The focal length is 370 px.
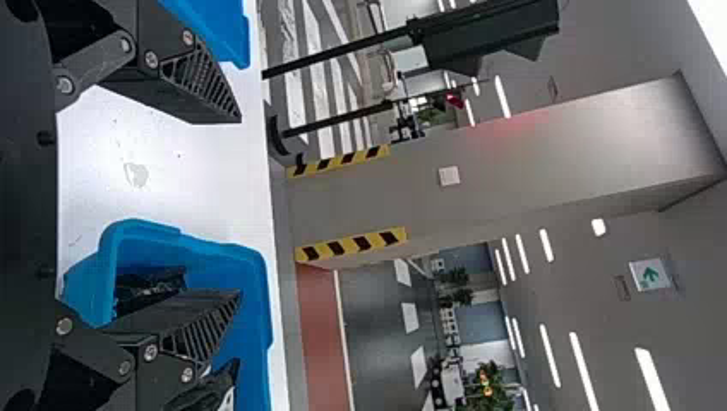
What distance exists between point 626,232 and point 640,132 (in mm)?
1527

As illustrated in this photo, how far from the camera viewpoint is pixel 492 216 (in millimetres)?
2367

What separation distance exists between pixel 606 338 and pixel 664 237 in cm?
229.0

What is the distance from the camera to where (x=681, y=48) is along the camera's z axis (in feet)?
7.455

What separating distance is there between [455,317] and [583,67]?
8.076m

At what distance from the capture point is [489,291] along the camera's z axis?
1005.0 cm

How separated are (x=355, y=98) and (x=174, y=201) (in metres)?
6.401

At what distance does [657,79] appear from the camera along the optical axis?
99.90 inches

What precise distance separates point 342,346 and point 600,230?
2.964 meters

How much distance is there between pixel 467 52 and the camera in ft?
6.635

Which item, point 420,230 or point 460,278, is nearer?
point 420,230

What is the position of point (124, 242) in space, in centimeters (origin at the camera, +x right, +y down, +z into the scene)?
(-20.1, 3.2, 30.4)

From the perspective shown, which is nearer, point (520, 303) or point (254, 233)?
point (254, 233)

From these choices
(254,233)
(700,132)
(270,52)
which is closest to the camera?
(254,233)

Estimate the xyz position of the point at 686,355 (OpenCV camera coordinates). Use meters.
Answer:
(2.530, 1.211, 2.946)

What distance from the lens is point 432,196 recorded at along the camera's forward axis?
8.204 ft

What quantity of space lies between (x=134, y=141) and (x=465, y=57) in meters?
1.959

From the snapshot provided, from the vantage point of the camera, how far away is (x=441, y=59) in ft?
6.718

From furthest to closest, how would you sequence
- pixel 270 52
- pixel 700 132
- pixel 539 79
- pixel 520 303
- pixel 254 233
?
pixel 520 303
pixel 539 79
pixel 270 52
pixel 700 132
pixel 254 233

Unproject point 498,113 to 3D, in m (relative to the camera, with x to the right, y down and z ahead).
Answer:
(2.421, -1.694, 6.976)

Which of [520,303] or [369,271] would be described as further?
[520,303]

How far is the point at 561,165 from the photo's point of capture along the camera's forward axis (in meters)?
2.348

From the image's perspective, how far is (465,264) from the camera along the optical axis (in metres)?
10.304
